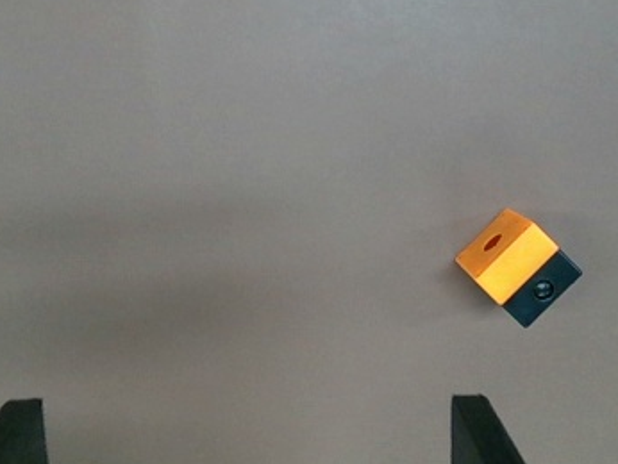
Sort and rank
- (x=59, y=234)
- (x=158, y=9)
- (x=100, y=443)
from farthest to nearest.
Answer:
(x=100, y=443), (x=59, y=234), (x=158, y=9)

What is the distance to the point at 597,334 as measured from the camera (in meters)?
0.70

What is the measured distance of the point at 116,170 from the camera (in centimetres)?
64.9

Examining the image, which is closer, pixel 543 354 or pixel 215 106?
pixel 215 106

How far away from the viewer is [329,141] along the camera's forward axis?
2.130 feet

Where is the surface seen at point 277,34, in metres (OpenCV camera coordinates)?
(-0.029, -0.183, 0.626)

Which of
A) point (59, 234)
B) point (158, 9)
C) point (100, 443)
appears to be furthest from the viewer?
point (100, 443)

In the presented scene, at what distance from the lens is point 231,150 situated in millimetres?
648

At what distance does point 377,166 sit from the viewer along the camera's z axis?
656 mm

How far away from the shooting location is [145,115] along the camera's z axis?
639 millimetres

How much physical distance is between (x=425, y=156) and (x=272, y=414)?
11.70 inches

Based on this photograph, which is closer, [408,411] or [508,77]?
[508,77]

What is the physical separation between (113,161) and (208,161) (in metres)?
0.09

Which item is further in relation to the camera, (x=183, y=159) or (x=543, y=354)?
(x=543, y=354)

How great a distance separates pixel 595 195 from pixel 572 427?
0.776 ft

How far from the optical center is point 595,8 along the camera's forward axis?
2.063 feet

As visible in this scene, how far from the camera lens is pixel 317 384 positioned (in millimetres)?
702

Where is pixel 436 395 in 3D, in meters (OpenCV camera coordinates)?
(0.126, 0.160, 0.709)

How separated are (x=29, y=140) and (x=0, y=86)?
56 mm

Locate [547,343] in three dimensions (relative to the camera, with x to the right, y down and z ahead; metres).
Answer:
(0.235, 0.108, 0.700)

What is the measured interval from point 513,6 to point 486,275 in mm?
250

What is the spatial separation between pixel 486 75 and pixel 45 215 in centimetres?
43.9

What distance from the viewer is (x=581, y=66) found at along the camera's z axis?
2.101 ft
